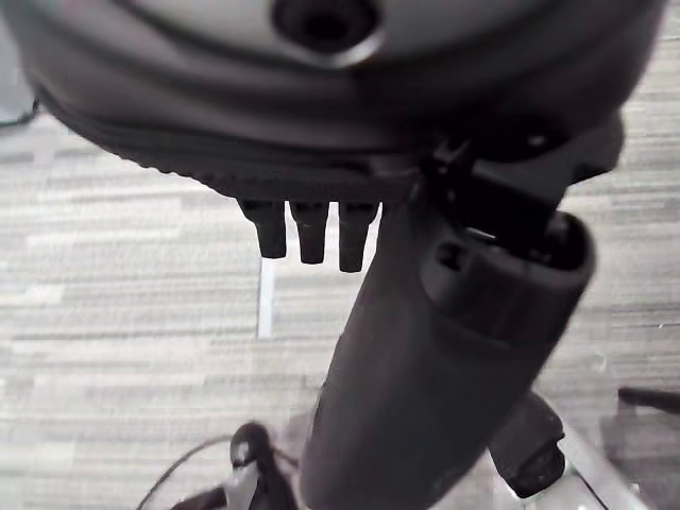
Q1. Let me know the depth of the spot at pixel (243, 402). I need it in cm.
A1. approx. 51.0 cm

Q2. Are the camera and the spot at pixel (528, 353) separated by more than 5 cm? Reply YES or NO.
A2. YES

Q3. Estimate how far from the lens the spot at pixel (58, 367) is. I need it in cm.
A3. approx. 52.7 cm

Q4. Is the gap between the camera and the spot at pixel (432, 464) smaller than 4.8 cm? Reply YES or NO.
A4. NO

